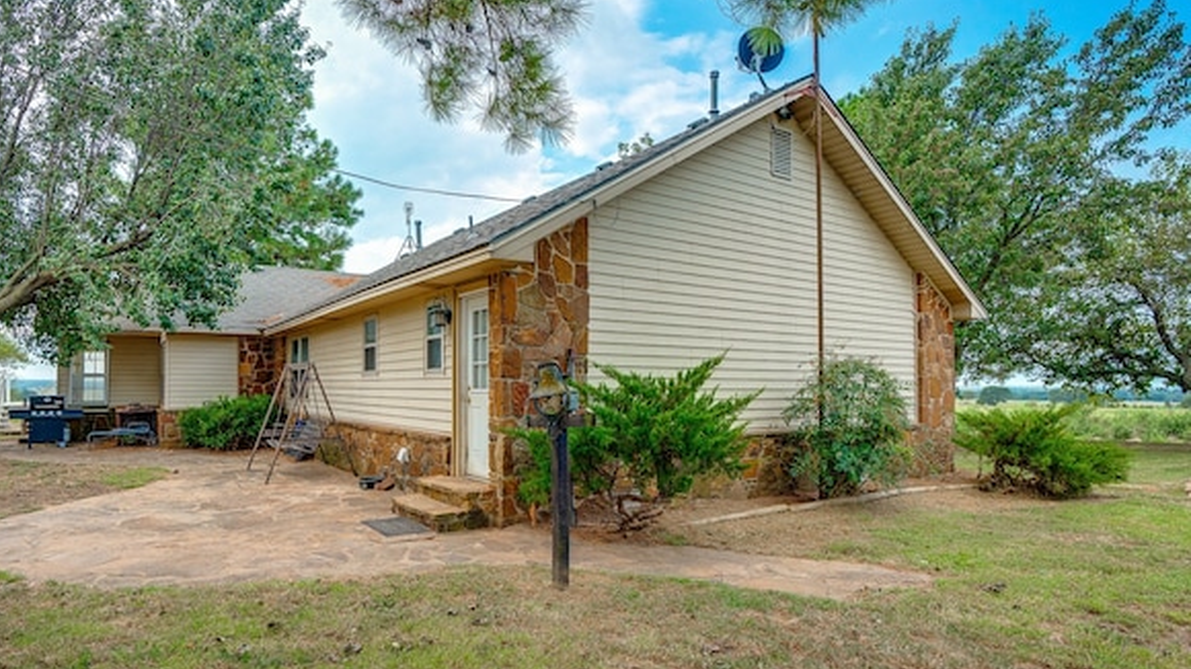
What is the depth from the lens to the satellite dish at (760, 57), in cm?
383.6
